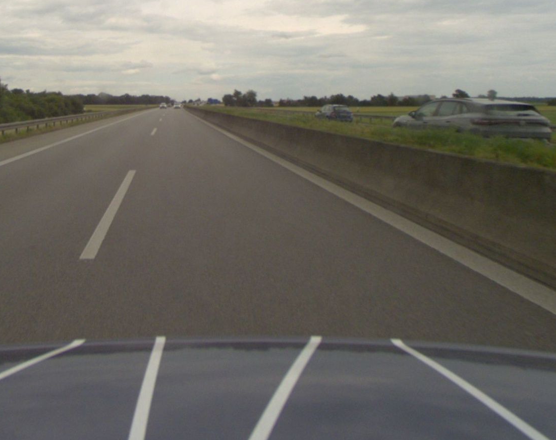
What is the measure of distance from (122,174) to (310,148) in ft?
14.6

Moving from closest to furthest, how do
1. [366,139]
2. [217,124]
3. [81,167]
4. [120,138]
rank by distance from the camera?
1. [366,139]
2. [81,167]
3. [120,138]
4. [217,124]

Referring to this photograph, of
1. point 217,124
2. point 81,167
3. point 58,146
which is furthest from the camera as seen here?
point 217,124

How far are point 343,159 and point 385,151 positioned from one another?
5.09ft

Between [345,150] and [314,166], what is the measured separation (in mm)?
1464

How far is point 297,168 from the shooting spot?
37.1 ft

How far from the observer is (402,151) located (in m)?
8.16

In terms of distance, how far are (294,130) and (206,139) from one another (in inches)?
293

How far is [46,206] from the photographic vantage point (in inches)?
277

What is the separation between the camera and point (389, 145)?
875 cm

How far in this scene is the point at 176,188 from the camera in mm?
8793

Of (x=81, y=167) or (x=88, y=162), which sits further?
(x=88, y=162)

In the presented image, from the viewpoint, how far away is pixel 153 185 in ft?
29.7

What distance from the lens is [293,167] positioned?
37.7ft

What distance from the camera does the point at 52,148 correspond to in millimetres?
15674

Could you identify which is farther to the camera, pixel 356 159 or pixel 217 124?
pixel 217 124

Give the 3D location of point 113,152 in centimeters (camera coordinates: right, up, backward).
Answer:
(-542, 205, -1443)

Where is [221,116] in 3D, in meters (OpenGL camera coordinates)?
(-3.73, 6.58, -29.64)

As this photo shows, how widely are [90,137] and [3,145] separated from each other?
14.8ft

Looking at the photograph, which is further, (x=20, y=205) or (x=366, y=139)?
(x=366, y=139)

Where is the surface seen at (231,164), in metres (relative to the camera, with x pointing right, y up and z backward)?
(-1.22, 1.35, -11.78)

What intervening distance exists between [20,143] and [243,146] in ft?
32.3

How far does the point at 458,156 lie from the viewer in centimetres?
730
